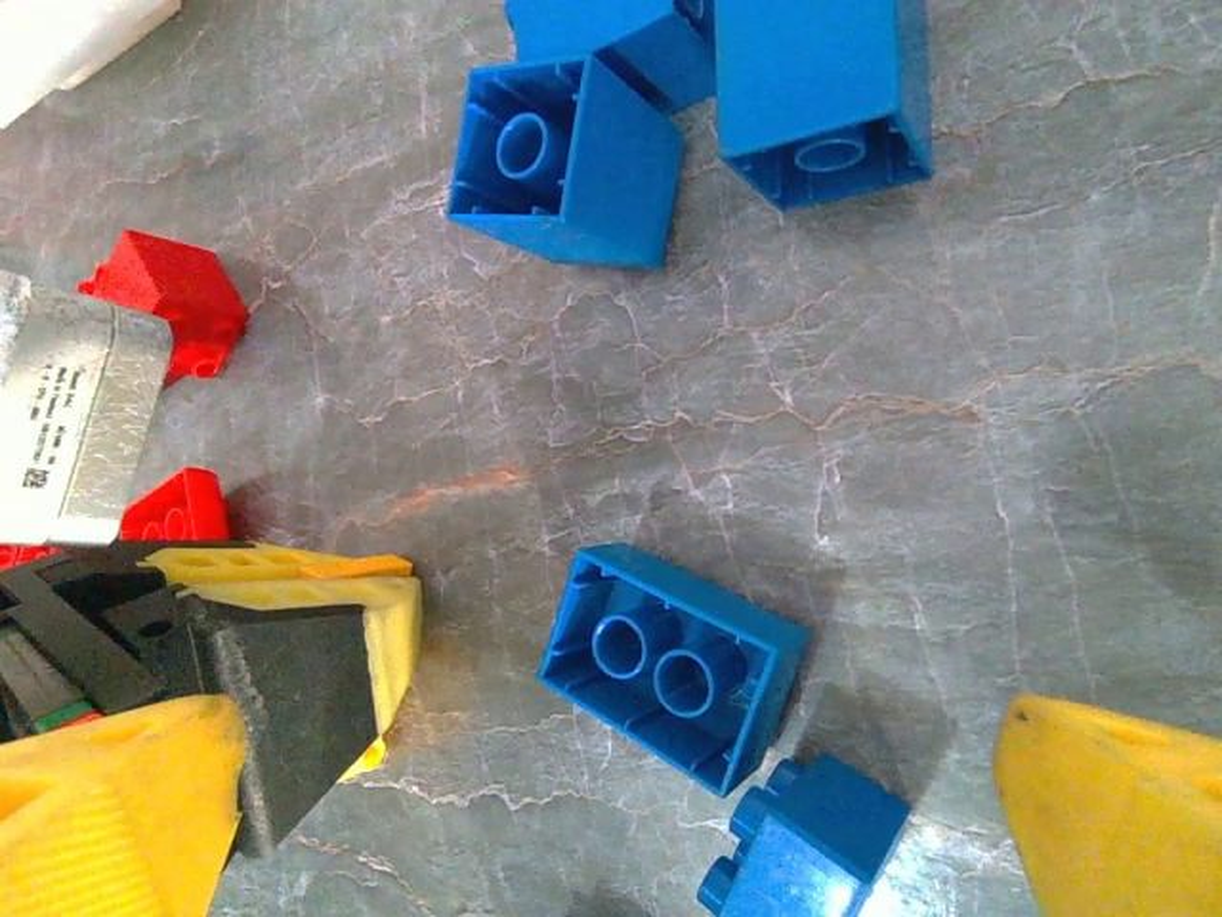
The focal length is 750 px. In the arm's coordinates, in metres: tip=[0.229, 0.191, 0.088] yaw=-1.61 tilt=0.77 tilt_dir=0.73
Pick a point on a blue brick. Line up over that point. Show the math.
Blue brick: at (680, 663)
Where the gripper would land: (791, 655)
Error right in the image ≈ -0.023 m
Error up in the image ≈ -0.004 m
Image right, in the arm's axes = (cos(yaw), sin(yaw)) = (cos(-1.61), sin(-1.61)) = (-0.039, -0.999)
Image up, in the arm's axes = (-sin(yaw), cos(yaw)) = (0.999, -0.039)
Move = error right * image right + error up * image up = -0.023 * (-0.039, -0.999) + (-0.004) * (0.999, -0.039) = (-0.003, 0.023) m
New position = tip + move = (0.229, 0.191) + (-0.003, 0.023) = (0.226, 0.214) m
Distance to move = sqrt((-0.003)^2 + 0.023^2) = 0.023 m
Lined up to begin with (within 0.02 m)? 0.023 >= 0.02, so no
